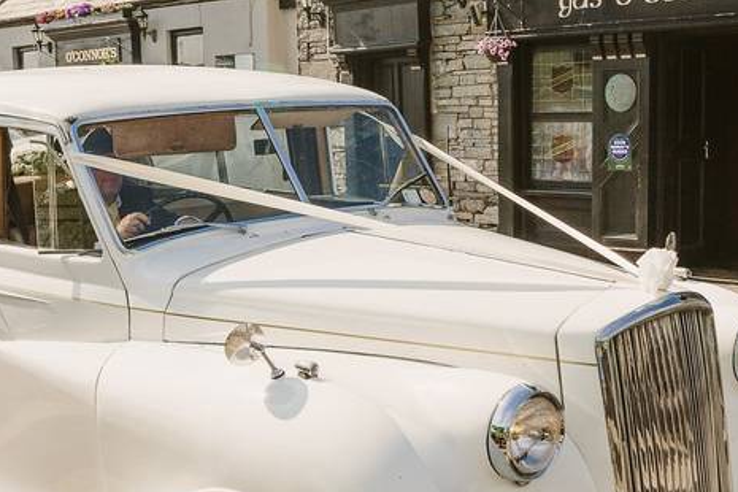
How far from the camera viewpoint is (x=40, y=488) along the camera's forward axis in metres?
4.00

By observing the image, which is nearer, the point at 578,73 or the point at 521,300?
the point at 521,300

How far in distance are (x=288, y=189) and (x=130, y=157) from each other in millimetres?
594

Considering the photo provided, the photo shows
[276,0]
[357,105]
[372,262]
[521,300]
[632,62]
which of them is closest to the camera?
[521,300]

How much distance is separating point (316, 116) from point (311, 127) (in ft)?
0.30

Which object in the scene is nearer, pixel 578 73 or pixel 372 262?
pixel 372 262

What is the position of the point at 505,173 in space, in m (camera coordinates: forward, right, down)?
(13.29, 1.70, -0.90)

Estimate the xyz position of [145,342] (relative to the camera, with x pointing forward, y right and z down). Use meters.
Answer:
(3.74, -0.74, 0.32)

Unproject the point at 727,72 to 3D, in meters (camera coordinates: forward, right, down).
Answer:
(11.95, 4.08, -1.99)

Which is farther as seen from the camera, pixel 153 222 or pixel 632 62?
pixel 632 62

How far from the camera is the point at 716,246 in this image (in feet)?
40.4

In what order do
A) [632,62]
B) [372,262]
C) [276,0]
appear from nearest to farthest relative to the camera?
[372,262] < [632,62] < [276,0]

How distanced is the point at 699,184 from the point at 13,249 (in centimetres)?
942

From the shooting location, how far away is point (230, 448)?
3030mm

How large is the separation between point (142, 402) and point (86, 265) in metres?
0.77

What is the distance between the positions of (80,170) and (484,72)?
1003cm

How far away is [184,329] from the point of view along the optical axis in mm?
3651

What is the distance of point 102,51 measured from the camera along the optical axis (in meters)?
21.7

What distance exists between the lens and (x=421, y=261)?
3721 millimetres

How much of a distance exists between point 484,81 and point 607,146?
6.72ft

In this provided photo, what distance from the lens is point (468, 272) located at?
3550 millimetres

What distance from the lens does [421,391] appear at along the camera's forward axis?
2.90 m

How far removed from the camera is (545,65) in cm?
1305
